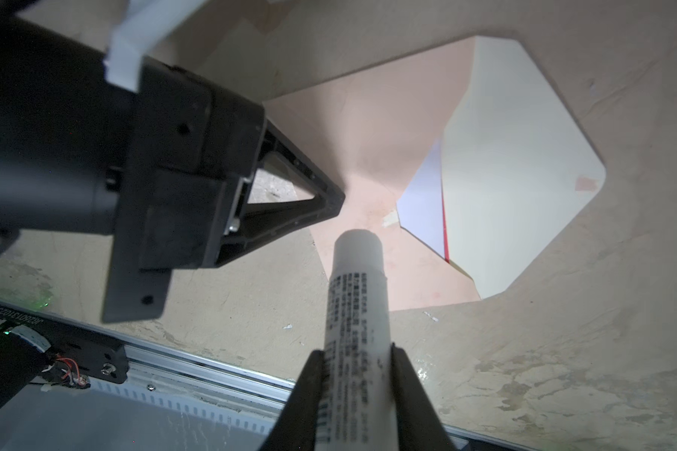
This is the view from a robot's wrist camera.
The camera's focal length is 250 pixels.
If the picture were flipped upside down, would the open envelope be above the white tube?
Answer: No.
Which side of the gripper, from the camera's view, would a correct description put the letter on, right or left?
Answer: Right.
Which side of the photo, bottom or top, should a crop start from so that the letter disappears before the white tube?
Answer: Top.
